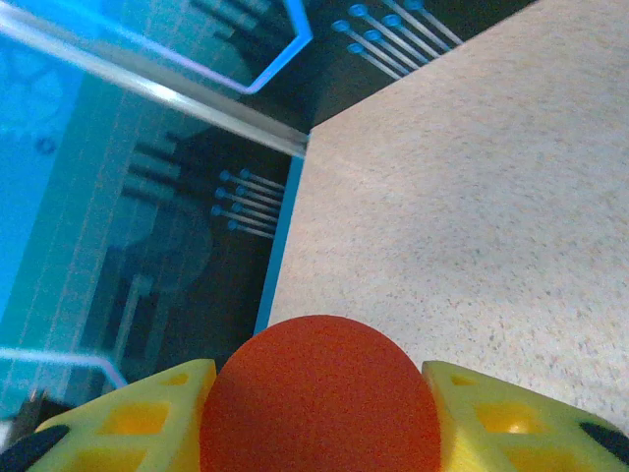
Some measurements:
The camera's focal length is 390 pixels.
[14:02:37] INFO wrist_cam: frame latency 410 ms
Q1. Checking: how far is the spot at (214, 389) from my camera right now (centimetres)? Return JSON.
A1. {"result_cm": 8}

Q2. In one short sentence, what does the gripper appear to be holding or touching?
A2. It appears to be holding a rounded red object between its jaws.

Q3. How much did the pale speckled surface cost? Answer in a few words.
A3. Can't tell from the photo.

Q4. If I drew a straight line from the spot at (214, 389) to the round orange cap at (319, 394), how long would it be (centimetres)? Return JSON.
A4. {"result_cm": 2}

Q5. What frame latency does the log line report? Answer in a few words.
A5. 410 ms

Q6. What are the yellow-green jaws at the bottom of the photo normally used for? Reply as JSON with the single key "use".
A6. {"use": "gripping objects"}

